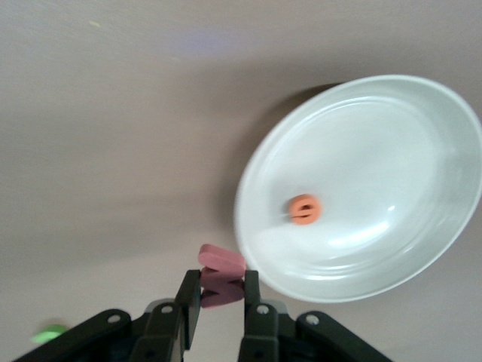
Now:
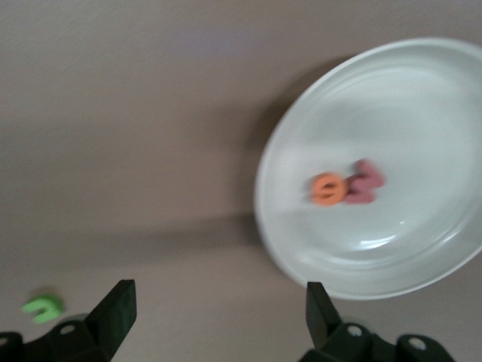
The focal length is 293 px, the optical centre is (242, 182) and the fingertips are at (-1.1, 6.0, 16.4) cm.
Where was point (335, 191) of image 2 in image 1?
[312, 212]
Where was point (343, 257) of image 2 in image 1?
[323, 265]
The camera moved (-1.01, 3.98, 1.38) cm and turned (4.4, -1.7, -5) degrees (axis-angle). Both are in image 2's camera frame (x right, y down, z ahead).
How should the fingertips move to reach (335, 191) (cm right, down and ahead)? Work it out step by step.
Match in image 1: (312, 212)
Lens distortion: small
Without the rotation = (312, 212) rotated by (-4.4, 1.7, 5) degrees = (318, 242)
Disparity in y = 242 - 191 = 51 px
Pixels from centre = 242 - 182 = 60 px
Depth = (focal length * move down - pixels from centre * move ahead) / disparity = (293 * 3.98 - 60 * 1.38) / 51 = (1166.14 - 82.8) / 51 = 1083.34 / 51 = 21.2 cm
Right of the camera = (x - centre x) * depth / focal length = (335 - 242) * 21.2 / 293 = 6.7 cm
Down from the camera = (y - centre y) * depth / focal length = (191 - 182) * 21.2 / 293 = 0.7 cm
Offset = (right, down, depth) - fingertips = (6.7, 0.7, 21.2) - (-1.1, 6.0, 16.4) = (7.8, -5.3, 4.8) cm
Between the fingers? no
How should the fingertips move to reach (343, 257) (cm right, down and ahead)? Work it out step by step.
Match in image 1: (323, 265)
Lens distortion: small
Without the rotation = (323, 265) rotated by (-4.4, 1.7, 5) degrees = (326, 298)
Disparity in y = 298 - 257 = 41 px
Pixels from centre = 298 - 182 = 116 px
Depth = (focal length * move down - pixels from centre * move ahead) / disparity = (293 * 3.98 - 116 * 1.38) / 41 = (1166.14 - 160.08) / 41 = 1006.06 / 41 = 24.5 cm
Right of the camera = (x - centre x) * depth / focal length = (343 - 242) * 24.5 / 293 = 8.4 cm
Down from the camera = (y - centre y) * depth / focal length = (257 - 182) * 24.5 / 293 = 6.3 cm
Offset = (right, down, depth) - fingertips = (8.4, 6.3, 24.5) - (-1.1, 6.0, 16.4) = (9.5, 0.3, 8.1) cm
Between the fingers? no
